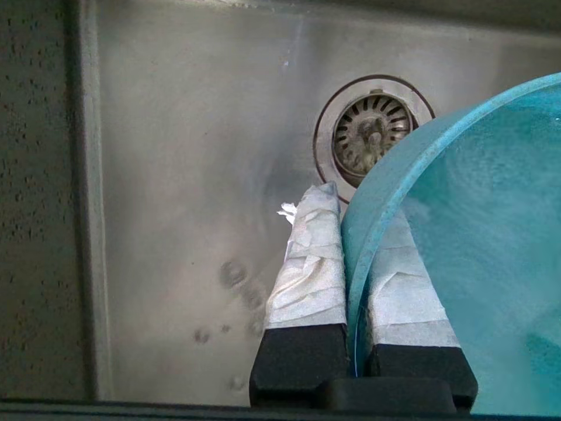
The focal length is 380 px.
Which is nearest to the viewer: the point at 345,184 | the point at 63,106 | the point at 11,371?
the point at 11,371

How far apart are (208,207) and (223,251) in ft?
0.133

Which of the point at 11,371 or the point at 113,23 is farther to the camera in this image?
the point at 113,23

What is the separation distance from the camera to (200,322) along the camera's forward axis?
1.133 ft

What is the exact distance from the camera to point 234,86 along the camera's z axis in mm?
309

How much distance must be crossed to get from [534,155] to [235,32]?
24.1 cm

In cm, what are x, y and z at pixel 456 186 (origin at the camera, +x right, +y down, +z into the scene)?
(6.8, -0.9, 14.0)

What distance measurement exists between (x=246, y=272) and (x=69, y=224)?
14.3cm

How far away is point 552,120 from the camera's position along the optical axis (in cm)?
12.3

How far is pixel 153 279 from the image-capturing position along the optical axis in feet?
1.086

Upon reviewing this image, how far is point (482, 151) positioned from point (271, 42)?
0.219 meters

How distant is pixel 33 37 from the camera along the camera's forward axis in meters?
0.228

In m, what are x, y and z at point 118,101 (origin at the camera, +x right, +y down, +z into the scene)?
(-0.123, -0.084, 0.301)

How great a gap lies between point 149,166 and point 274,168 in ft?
0.332

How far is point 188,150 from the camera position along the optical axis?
0.314 metres

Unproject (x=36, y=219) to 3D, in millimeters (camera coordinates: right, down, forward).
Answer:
(-145, 5, 236)

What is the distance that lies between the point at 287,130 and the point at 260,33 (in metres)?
0.078

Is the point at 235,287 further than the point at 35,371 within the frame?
Yes

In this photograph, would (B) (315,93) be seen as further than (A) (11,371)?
Yes

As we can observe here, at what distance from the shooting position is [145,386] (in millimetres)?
351

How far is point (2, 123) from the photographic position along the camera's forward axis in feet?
0.663

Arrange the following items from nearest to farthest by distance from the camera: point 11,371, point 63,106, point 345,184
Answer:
1. point 11,371
2. point 63,106
3. point 345,184

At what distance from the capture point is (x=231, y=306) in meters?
0.347
